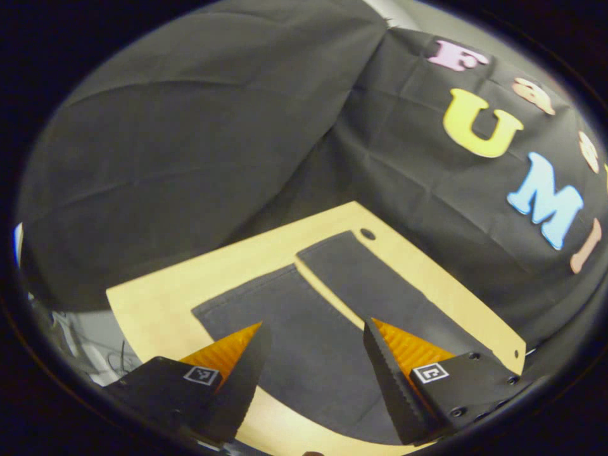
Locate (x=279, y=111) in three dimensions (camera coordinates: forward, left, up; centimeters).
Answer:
(40.1, 6.1, 31.3)

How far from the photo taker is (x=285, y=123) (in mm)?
421

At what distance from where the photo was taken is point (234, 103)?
14.12 inches

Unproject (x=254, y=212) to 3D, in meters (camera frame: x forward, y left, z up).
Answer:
(0.512, 0.128, 0.046)

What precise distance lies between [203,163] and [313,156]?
27.9 cm

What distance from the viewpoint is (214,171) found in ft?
1.390

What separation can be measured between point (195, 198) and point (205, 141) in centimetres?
16.0

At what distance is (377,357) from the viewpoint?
0.083 metres

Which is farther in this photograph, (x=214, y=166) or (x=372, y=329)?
(x=214, y=166)

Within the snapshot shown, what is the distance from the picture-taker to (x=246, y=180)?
465 millimetres

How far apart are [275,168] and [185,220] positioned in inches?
11.02

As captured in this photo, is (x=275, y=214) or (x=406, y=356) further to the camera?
(x=275, y=214)

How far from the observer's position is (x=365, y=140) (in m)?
0.501

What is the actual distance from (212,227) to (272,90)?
42.6 centimetres

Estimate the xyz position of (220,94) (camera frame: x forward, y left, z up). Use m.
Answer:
(0.334, 0.197, 0.350)

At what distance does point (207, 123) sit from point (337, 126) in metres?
0.338

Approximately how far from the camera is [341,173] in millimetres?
533

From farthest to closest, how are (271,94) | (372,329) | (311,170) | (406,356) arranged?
(311,170) → (271,94) → (372,329) → (406,356)

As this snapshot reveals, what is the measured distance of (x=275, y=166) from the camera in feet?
1.568

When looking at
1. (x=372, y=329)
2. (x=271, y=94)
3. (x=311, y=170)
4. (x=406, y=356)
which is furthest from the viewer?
(x=311, y=170)

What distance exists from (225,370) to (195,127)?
0.484 metres

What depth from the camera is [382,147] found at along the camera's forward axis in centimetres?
51.1

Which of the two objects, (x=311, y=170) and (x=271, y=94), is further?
(x=311, y=170)
